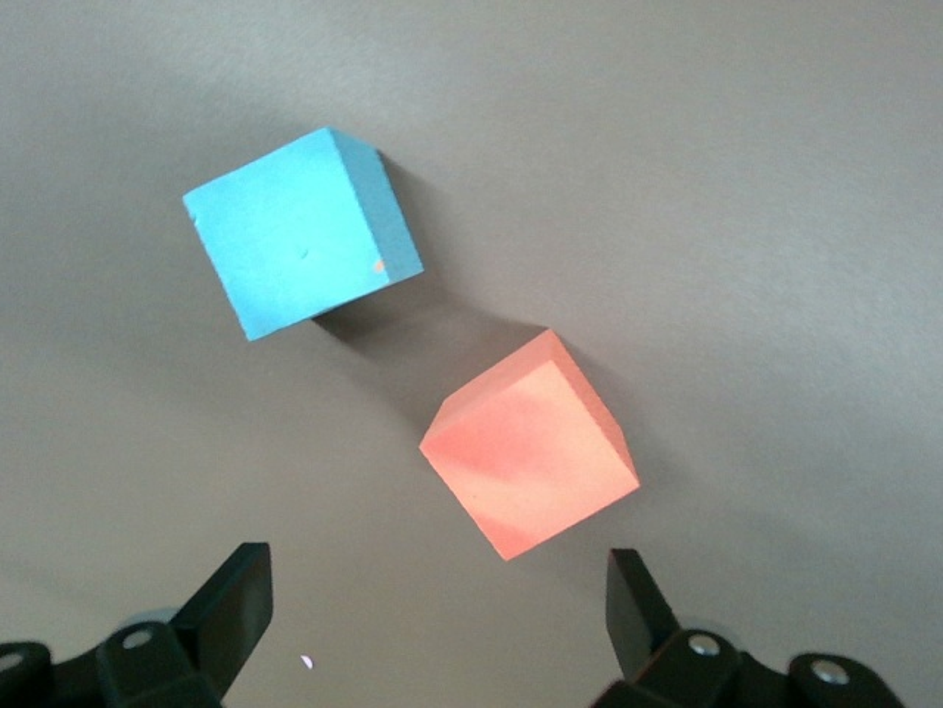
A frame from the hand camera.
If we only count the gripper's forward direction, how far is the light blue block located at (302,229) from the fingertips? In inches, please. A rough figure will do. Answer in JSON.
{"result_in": 2}
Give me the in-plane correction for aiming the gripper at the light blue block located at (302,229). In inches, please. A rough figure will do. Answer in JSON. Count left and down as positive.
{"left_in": 2, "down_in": -4}
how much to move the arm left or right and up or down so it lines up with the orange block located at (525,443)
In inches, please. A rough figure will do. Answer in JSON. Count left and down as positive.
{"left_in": -1, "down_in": -1}
